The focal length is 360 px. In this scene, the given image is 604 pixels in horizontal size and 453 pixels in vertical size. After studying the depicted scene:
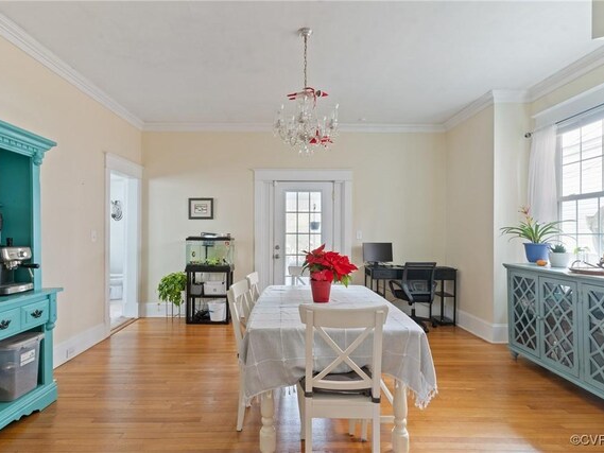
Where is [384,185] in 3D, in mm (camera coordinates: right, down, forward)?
(1204, -602, 5213)

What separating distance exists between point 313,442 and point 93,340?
9.42ft

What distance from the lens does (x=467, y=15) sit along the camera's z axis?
8.26 ft

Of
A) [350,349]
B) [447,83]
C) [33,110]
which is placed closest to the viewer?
[350,349]

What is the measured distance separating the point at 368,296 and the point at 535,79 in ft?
9.45

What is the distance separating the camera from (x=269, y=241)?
5.16 meters

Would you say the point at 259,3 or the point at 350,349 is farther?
the point at 259,3

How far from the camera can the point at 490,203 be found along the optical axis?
13.3 ft

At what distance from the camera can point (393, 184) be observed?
5.22m

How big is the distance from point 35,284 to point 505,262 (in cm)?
441

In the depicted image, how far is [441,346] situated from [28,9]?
4.64 m

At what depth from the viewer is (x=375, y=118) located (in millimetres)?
4866

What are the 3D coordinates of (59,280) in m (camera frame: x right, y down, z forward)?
(-2.24, 0.50, 3.27)

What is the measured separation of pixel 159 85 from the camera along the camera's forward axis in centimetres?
371

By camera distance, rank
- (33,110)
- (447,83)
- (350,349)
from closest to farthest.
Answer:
(350,349) → (33,110) → (447,83)

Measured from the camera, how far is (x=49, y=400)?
2.52 metres

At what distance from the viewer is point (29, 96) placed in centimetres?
291

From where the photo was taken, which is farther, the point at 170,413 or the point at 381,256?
the point at 381,256

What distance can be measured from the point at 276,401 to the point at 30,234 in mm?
2126

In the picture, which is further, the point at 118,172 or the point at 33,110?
the point at 118,172

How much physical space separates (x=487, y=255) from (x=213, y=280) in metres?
3.43

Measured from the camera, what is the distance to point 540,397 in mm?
2742

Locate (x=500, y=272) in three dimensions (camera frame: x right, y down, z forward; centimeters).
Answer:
(220, 51, 398)
